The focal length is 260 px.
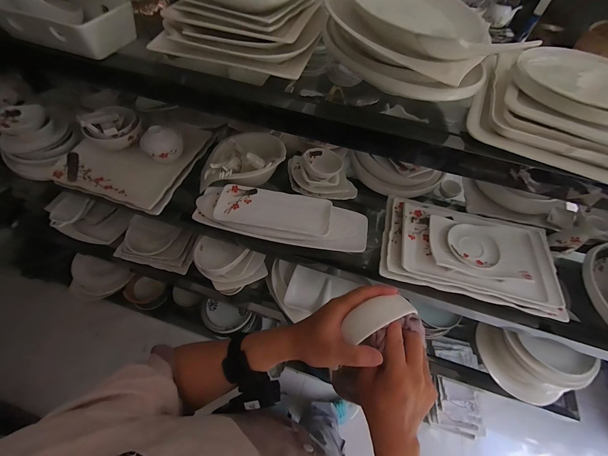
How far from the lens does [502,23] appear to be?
148.1cm

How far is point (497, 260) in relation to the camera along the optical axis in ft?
1.985

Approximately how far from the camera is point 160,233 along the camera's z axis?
40.79 inches

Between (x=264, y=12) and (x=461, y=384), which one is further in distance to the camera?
(x=461, y=384)

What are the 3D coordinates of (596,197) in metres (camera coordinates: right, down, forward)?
(1.907, -0.197, 1.668)

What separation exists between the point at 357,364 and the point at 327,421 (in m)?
0.909

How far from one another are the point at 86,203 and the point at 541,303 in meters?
1.529

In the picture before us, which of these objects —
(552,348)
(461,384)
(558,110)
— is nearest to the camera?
(558,110)

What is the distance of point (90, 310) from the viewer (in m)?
1.604

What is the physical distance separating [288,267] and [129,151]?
630 mm

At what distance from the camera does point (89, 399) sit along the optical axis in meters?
0.277

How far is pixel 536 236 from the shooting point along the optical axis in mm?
681

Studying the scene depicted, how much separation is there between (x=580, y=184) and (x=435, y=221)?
170.3 centimetres

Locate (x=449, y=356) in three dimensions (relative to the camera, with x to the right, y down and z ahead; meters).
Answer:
(0.706, 0.624, 1.245)

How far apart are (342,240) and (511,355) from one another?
26.47 inches

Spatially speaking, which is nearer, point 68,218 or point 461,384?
point 68,218

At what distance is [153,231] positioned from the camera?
103.3 centimetres

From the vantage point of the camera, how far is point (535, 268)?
23.81 inches

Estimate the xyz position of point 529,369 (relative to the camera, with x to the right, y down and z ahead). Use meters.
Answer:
(0.689, 0.432, 0.782)

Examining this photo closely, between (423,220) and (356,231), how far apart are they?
0.186m

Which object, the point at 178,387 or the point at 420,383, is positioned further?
the point at 178,387

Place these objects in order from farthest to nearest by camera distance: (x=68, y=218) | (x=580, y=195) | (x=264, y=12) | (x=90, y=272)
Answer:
(x=580, y=195)
(x=90, y=272)
(x=68, y=218)
(x=264, y=12)

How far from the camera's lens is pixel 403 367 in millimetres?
298
